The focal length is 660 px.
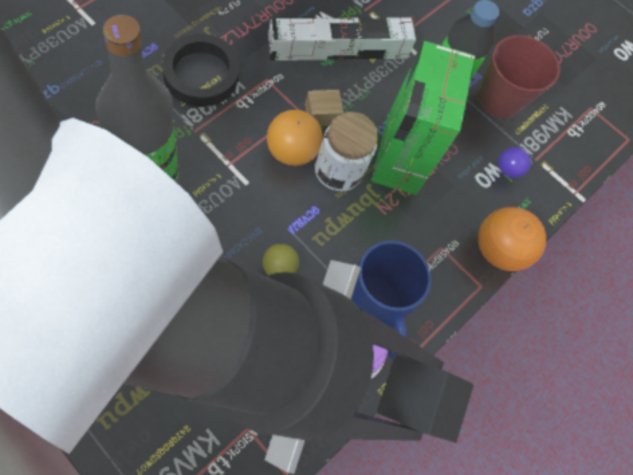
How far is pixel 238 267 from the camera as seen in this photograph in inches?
11.45

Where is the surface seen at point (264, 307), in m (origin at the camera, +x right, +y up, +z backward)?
(-0.022, -0.030, -0.283)

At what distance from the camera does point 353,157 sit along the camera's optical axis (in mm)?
770

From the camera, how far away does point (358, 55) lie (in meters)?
0.926

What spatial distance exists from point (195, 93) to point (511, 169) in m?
0.419

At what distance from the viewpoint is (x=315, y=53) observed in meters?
0.908

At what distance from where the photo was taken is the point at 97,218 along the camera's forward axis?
0.208 meters

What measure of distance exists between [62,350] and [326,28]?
0.768 metres

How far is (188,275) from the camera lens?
0.235 metres

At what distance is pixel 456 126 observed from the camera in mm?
720

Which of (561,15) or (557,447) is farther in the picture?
(557,447)

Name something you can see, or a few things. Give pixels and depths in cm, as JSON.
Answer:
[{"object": "mug", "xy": [392, 283], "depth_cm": 80.3}, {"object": "box", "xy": [341, 39], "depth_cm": 88.9}, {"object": "block", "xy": [323, 105], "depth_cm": 86.0}, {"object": "jar", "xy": [346, 150], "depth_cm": 76.3}]

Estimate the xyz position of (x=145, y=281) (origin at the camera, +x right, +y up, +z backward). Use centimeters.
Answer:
(-5.7, -1.5, -21.8)

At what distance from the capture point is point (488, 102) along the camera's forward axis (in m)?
0.914

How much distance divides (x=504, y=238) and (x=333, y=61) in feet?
1.126

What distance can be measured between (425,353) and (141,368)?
228 millimetres

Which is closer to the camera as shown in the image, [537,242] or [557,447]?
[537,242]
